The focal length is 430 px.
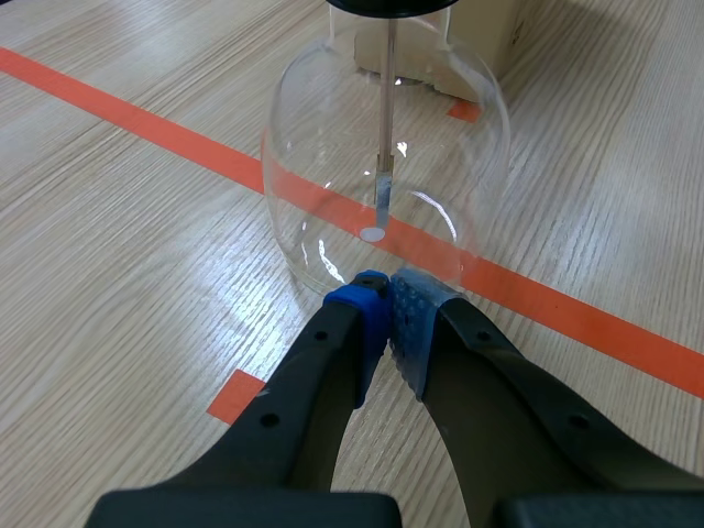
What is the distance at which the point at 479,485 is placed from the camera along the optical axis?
101 mm

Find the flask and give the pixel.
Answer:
(331, 166)

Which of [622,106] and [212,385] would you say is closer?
[212,385]

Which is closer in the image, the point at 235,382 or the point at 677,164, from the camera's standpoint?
the point at 235,382

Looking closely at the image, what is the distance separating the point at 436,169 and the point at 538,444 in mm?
181

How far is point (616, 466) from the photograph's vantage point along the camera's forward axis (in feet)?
0.216

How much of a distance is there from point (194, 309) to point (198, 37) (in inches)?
8.83

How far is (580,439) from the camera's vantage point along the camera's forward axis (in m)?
0.072

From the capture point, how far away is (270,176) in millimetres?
227

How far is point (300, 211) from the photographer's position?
21.5 centimetres

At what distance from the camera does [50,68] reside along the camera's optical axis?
0.286 meters

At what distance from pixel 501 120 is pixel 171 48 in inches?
9.02

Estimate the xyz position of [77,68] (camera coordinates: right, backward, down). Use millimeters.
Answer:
(-185, -285, -136)

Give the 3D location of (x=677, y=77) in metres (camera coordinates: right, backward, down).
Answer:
(0.215, -0.285, -0.130)

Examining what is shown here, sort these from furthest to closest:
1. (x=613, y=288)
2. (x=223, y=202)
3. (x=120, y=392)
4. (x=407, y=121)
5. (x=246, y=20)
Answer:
(x=246, y=20)
(x=407, y=121)
(x=223, y=202)
(x=613, y=288)
(x=120, y=392)

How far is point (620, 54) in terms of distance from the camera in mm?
299

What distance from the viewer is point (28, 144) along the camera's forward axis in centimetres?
24.4

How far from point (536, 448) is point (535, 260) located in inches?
5.54
